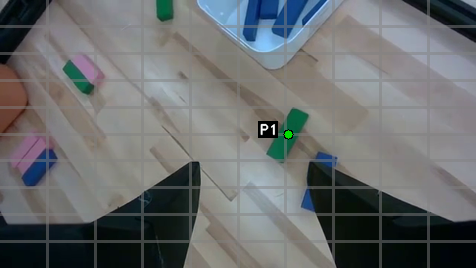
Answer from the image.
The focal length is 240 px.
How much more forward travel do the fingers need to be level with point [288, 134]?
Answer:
~207 mm
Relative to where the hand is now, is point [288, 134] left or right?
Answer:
right
